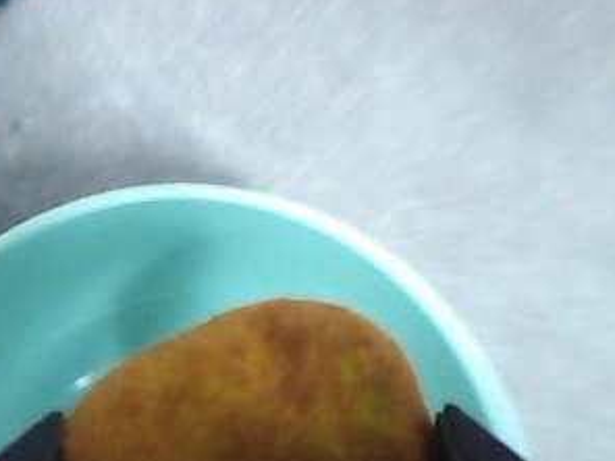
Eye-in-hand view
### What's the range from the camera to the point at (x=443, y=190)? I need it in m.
That's 0.250 metres.

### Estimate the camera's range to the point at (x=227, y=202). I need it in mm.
Maybe 178 millimetres.

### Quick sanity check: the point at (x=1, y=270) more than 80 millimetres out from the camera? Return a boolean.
True

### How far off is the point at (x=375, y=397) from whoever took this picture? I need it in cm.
10.7 centimetres, roughly.

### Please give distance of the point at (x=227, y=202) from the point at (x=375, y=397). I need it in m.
Straight line: 0.078 metres.

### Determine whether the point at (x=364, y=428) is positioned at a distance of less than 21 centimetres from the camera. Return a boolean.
True

